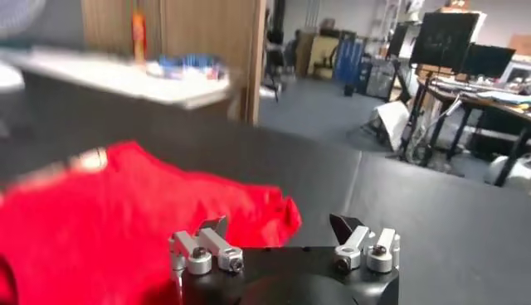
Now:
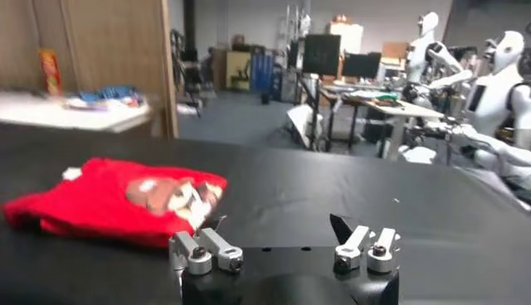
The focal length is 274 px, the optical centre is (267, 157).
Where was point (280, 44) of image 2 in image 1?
[374, 31]
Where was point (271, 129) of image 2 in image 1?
[353, 125]
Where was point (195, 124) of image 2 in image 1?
[272, 110]
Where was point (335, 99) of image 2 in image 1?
[451, 99]
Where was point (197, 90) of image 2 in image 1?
[278, 74]
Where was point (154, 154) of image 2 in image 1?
[229, 146]
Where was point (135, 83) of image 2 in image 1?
[220, 53]
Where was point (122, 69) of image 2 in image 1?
[208, 38]
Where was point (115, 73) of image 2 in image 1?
[201, 42]
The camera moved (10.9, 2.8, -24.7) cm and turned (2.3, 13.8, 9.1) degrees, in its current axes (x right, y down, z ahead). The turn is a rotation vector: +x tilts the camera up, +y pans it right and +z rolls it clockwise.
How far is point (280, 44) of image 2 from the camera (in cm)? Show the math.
In image 1: (374, 31)
Lens distortion: small
Corrected for the turn = (374, 31) rotated by (-2.3, -13.8, -9.1) degrees = (284, 41)
Shift in x = 284 - 280 = 4 px, too small to triangulate
Estimated depth ≈ 695.7 cm
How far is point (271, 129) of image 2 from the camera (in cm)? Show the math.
In image 1: (353, 125)
Lens distortion: small
Corrected for the turn = (353, 125) rotated by (-2.3, -13.8, -9.1) degrees = (279, 130)
Shift in x = 279 - 271 = 8 px, too small to triangulate
Estimated depth ≈ 408.1 cm
